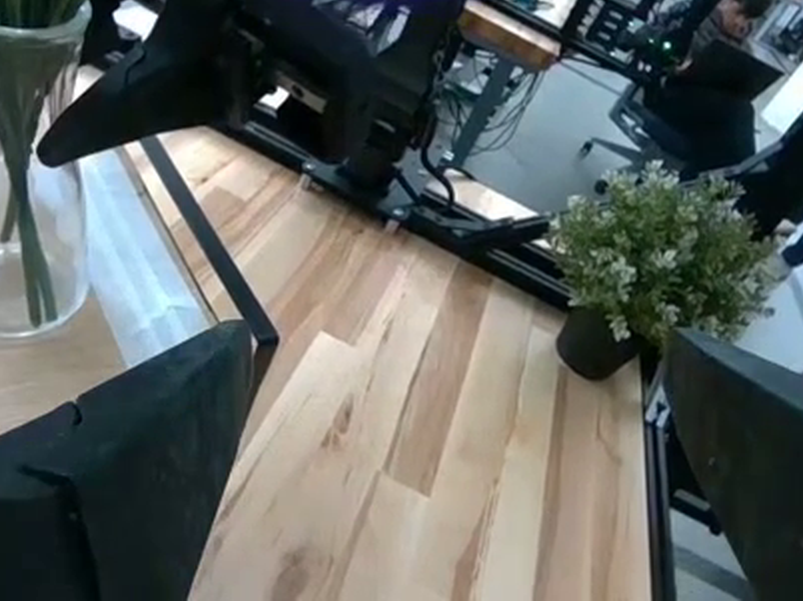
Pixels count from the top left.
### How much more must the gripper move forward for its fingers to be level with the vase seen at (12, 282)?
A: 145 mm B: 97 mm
A

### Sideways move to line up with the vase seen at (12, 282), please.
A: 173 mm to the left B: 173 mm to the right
A

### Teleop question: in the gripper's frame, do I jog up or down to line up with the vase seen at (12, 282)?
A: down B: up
A

